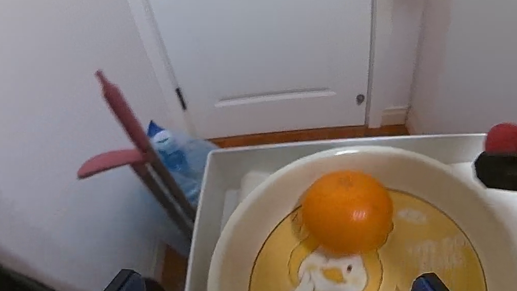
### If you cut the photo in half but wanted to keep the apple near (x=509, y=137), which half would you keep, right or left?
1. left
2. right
2

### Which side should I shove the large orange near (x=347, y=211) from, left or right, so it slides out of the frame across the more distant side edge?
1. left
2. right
2

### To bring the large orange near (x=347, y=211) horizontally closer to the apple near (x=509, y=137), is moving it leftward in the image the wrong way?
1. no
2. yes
2

